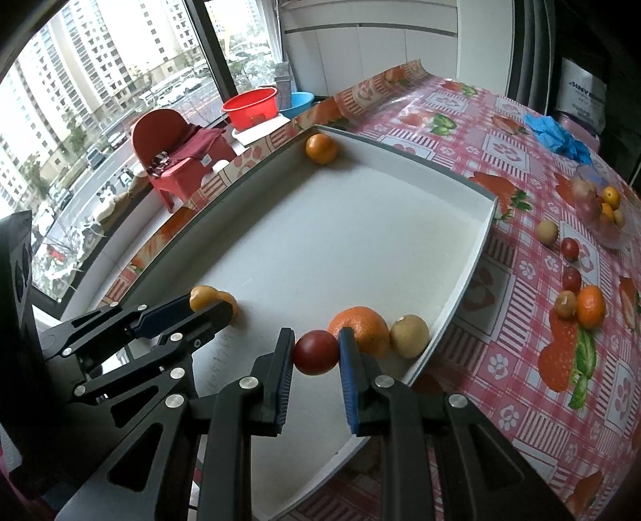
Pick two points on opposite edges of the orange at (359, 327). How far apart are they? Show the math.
Actual size ~ 3.5 cm
Edge pixels: (337, 314), (389, 344)
Size in pixels = sqrt((389 - 337)**2 + (344 - 314)**2) = 60 px
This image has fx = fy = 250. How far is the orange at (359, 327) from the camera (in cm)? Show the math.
Distance from the camera = focal length * actual size / size in pixels = 250 * 3.5 / 60 = 14.6 cm
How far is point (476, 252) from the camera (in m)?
0.14
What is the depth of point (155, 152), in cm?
90.5
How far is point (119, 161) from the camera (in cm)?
110.8
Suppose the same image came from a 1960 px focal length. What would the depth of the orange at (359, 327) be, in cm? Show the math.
Distance from the camera = focal length * actual size / size in pixels = 1960 * 3.5 / 60 = 114.3 cm
